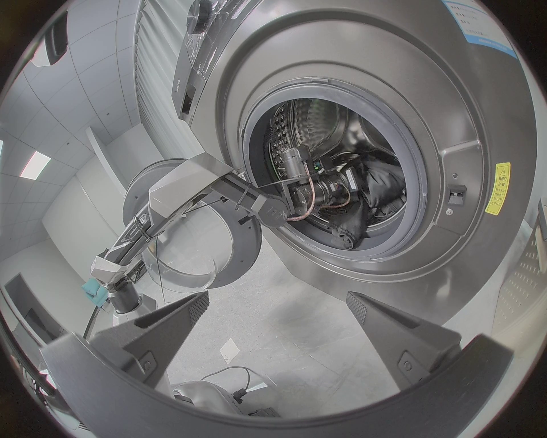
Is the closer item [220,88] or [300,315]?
[220,88]

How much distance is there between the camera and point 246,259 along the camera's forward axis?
1.447ft

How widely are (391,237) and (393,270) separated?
8.3 cm

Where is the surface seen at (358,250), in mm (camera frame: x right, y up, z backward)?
(165, -63, -265)

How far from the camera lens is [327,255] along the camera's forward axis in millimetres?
339

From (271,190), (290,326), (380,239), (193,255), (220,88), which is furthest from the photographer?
(290,326)

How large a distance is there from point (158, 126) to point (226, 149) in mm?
2474

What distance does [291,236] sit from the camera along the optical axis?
409mm

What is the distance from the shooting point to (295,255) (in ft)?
1.514

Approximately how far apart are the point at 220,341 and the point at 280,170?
31.05 inches

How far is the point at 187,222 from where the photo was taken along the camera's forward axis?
0.373 meters

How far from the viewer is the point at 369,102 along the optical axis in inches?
3.82

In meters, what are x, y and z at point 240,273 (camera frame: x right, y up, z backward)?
(-0.113, -0.182, -0.467)

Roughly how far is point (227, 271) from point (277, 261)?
0.434 meters

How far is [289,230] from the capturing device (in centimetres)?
37.9

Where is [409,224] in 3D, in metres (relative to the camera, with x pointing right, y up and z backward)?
(0.170, -0.008, -0.146)

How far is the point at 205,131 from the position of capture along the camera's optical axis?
11.99 inches

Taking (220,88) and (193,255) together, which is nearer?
(220,88)

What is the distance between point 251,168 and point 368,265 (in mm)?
305

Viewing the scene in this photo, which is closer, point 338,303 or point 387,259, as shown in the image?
point 387,259

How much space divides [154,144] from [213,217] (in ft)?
11.457

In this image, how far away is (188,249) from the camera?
417 millimetres

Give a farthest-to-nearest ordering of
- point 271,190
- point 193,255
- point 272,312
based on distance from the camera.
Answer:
point 272,312 → point 193,255 → point 271,190
